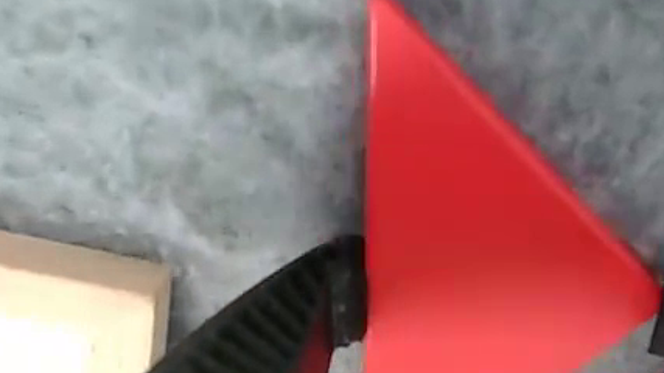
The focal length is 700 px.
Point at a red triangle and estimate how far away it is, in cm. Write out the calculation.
Position in the image: (503, 285)
Edge pixels: (367, 247), (628, 250)
Size in the image = √((628 − 367)² + (250 − 247)²) = 261 px
Physical size ≈ 4.1 cm
Depth = focal length × physical size ÷ size in the image = 700 × 4.1 ÷ 261 = 11.0 cm
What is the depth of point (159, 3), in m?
0.102
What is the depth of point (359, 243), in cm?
11.4
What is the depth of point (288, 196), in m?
0.113
